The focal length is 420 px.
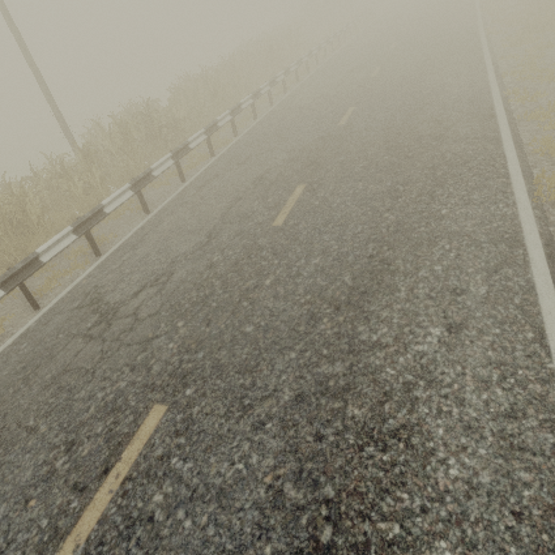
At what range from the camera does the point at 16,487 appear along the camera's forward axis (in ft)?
12.0

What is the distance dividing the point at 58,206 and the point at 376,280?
395 inches

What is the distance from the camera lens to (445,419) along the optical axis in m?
3.60

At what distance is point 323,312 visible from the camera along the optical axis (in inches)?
201

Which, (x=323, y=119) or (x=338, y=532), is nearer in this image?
(x=338, y=532)

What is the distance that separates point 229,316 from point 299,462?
7.80 feet

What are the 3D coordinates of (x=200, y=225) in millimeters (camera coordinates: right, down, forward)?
(-1571, -1016, 8341)

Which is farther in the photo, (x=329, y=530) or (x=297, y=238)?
(x=297, y=238)

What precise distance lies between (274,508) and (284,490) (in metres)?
0.16

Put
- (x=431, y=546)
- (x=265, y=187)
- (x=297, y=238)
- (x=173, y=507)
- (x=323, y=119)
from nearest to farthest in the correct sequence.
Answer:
(x=431, y=546) < (x=173, y=507) < (x=297, y=238) < (x=265, y=187) < (x=323, y=119)

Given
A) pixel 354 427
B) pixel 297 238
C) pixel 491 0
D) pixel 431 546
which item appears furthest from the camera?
pixel 491 0

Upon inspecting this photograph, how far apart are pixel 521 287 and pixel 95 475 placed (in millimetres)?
4877

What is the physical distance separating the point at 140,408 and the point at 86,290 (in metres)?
3.65

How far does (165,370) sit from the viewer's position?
473 centimetres

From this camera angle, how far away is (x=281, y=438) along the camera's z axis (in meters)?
3.65

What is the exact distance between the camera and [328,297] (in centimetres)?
535

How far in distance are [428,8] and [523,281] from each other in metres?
33.6

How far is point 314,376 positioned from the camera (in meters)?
4.23

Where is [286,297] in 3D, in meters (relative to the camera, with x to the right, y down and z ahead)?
(0.10, 0.28, 5.53)

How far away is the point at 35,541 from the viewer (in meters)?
3.15

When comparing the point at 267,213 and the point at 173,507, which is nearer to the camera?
the point at 173,507

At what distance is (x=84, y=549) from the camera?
303 centimetres

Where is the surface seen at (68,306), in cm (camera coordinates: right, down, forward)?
(-359, 50, 679)
